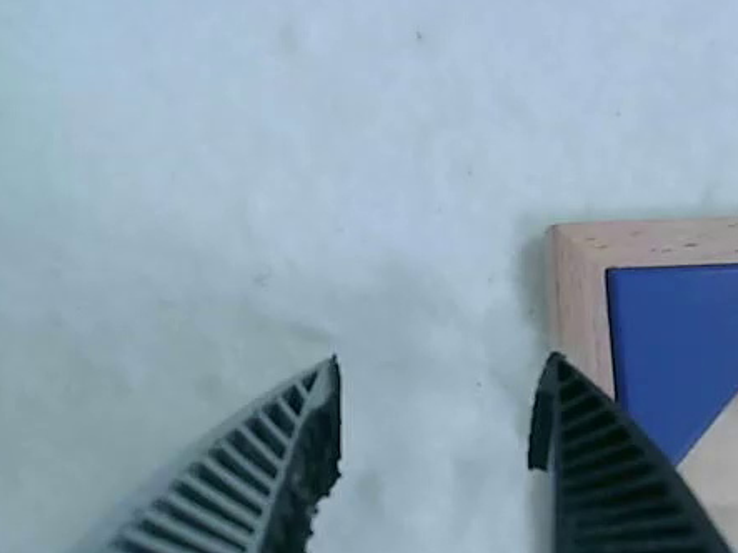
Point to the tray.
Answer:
(575, 302)

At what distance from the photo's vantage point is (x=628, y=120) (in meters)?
0.152

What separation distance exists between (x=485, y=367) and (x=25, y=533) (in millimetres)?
93

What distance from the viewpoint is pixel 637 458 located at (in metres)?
0.112

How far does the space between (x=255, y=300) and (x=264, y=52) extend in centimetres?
5.0

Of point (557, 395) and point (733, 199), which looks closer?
point (557, 395)

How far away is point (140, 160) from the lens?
0.149 m

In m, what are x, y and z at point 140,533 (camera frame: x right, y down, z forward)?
(-0.026, 0.029, 0.088)

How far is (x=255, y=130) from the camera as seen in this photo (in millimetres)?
150

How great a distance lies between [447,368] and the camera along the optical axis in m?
0.148

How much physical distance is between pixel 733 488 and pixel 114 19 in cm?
15.2

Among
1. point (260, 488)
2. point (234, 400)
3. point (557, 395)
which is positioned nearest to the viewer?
point (260, 488)

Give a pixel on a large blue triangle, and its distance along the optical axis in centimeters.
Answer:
[688, 333], 14.1 centimeters

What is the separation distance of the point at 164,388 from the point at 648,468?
0.287ft

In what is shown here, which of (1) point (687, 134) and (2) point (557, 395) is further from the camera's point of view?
(1) point (687, 134)

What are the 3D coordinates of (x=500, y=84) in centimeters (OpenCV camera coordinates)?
(2.7, -3.9, 15.2)

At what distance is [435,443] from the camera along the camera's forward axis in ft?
0.484

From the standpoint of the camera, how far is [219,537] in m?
0.089

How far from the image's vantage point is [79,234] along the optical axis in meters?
0.148
